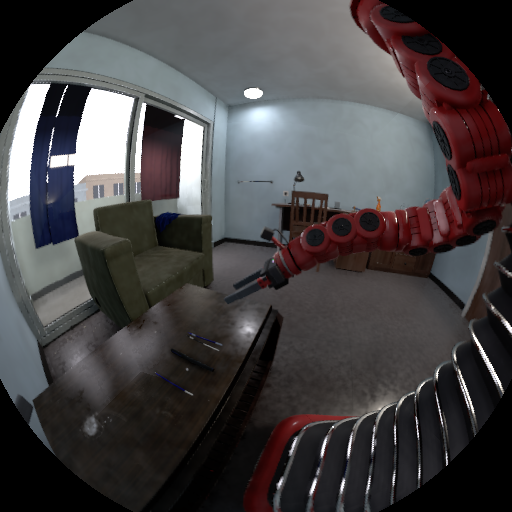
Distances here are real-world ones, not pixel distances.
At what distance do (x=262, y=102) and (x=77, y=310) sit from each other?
3.627 metres

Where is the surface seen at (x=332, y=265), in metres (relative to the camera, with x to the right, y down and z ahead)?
(1.041, 0.129, 2.166)

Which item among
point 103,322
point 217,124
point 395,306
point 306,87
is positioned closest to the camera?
point 103,322

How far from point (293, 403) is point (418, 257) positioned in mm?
2507

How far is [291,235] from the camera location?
1946mm

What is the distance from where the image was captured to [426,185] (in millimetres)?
1582

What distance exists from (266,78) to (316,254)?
8.589 feet

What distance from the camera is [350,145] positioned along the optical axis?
189.6 centimetres

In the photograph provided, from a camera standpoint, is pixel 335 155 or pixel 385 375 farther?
pixel 335 155

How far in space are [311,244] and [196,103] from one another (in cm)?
260.2

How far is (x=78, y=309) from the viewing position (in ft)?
2.629

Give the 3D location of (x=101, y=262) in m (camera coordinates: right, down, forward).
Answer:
(-0.679, 0.029, 0.534)

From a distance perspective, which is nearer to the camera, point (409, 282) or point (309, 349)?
point (309, 349)

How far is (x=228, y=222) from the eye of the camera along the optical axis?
116.83 inches

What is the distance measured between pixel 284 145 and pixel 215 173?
116.9 cm

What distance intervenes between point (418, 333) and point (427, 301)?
0.727m

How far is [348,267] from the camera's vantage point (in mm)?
1945

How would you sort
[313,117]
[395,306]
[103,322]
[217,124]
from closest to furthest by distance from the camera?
[103,322], [395,306], [313,117], [217,124]

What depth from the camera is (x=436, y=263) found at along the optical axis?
5.082 feet

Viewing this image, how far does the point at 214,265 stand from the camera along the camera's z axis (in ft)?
6.807

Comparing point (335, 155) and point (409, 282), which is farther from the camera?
point (335, 155)

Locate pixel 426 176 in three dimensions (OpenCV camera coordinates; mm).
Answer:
(2731, -1274, 1532)

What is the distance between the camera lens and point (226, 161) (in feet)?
8.569
